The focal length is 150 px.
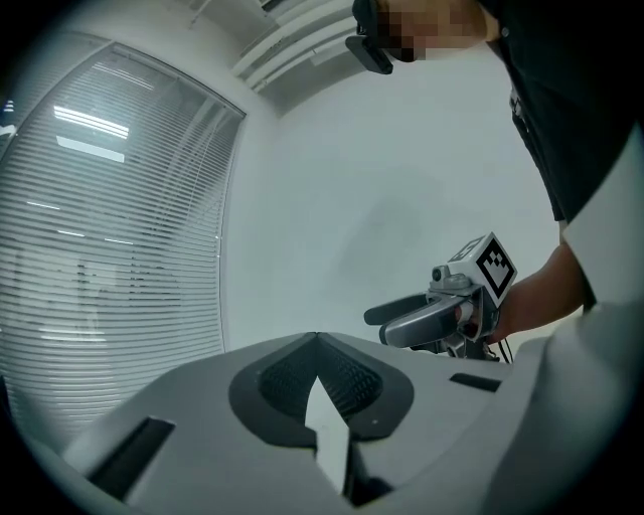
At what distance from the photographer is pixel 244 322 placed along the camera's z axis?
25.80 inches

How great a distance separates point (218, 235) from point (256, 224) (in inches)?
9.03

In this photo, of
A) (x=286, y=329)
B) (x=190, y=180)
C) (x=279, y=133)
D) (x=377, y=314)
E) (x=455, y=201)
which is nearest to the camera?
(x=377, y=314)

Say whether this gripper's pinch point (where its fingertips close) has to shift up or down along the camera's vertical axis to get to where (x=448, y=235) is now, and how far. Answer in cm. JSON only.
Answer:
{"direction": "up", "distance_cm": 13.2}

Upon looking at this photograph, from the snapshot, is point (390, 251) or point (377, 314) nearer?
point (377, 314)

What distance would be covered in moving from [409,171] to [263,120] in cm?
120.5

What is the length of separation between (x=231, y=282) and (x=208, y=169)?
1.936 feet

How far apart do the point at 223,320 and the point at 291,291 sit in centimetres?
35.2

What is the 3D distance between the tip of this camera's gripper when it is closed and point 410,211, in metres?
0.605

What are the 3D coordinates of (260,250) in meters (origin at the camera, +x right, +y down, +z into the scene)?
(-0.345, -0.033, 0.818)

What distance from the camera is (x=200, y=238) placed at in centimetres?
57.0

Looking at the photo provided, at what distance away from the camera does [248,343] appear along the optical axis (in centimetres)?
64.3

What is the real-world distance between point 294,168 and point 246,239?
0.534 meters

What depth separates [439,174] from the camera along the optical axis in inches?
19.49

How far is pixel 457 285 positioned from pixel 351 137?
901 millimetres

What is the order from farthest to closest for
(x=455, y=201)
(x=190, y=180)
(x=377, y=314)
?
(x=190, y=180) → (x=455, y=201) → (x=377, y=314)

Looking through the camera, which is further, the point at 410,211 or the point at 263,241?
the point at 263,241

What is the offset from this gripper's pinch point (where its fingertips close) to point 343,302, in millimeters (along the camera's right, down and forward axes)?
(87, 143, 525)

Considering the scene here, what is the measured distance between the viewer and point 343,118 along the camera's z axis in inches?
29.38

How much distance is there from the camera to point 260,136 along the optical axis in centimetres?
91.4

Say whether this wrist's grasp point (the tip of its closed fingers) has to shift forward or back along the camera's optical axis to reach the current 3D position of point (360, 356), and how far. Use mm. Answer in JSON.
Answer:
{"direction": "back", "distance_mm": 45}

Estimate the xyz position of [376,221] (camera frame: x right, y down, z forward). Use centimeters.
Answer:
(23.2, -14.7, 60.6)

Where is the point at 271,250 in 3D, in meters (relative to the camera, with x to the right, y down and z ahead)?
(-0.300, -0.035, 0.879)

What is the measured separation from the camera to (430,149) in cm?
51.3

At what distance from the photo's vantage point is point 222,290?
1.976 ft

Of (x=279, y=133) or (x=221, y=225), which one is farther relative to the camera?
(x=279, y=133)

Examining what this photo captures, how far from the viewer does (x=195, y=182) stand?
0.552 m
